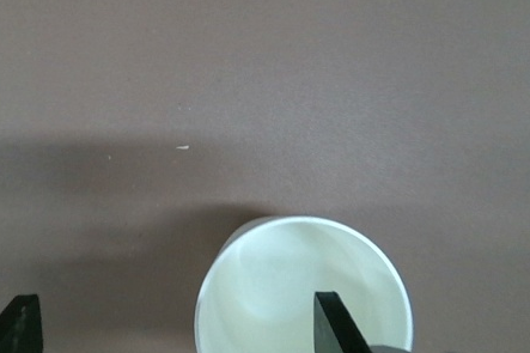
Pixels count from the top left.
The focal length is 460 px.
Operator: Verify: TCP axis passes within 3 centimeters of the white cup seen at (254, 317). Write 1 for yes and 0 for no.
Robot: 0
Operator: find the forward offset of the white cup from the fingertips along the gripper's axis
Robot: Approximately 6.2 centimeters
